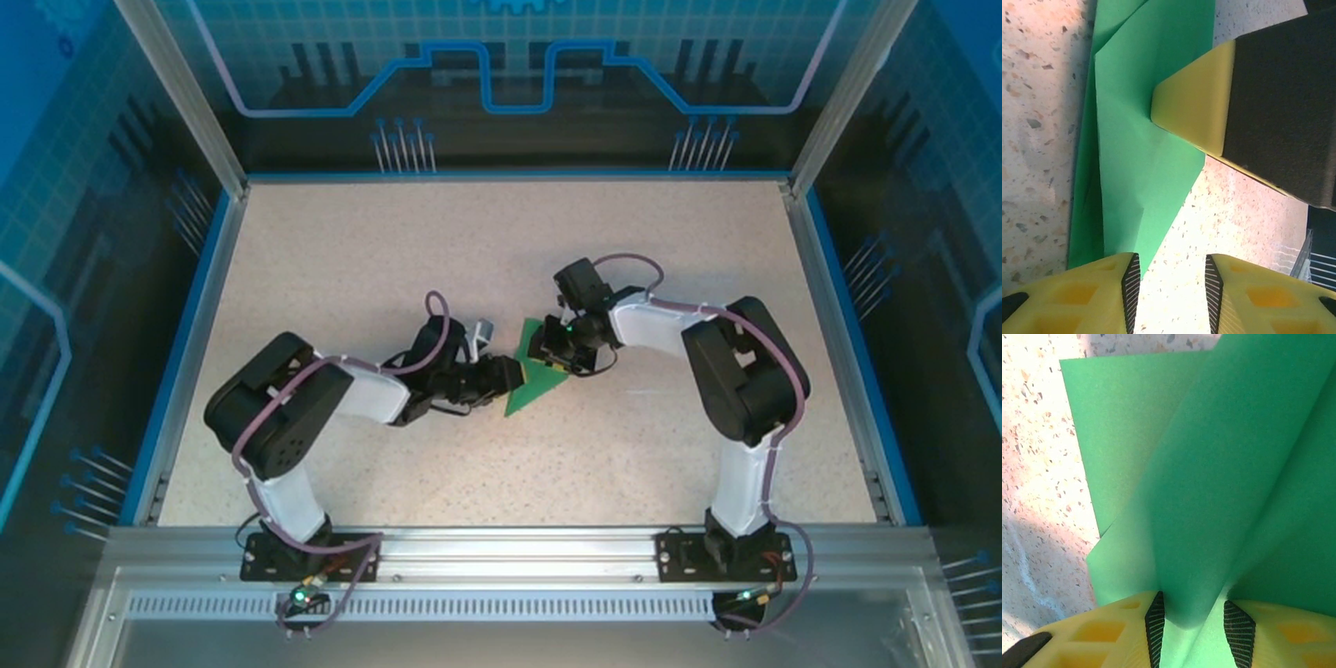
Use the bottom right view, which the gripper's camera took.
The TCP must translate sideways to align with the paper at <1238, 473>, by 0.009m right.
